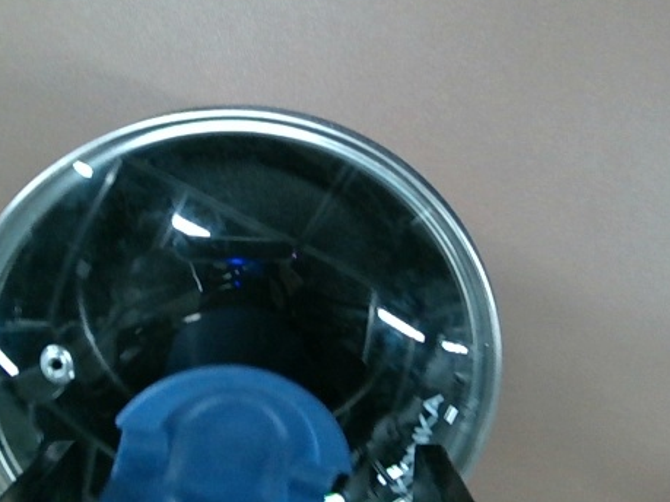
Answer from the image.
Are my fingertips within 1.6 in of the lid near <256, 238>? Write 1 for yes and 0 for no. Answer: 0
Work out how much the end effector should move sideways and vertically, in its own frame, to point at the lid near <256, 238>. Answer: 0.1 in right / 2.4 in up
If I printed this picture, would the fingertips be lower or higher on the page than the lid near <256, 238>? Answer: lower
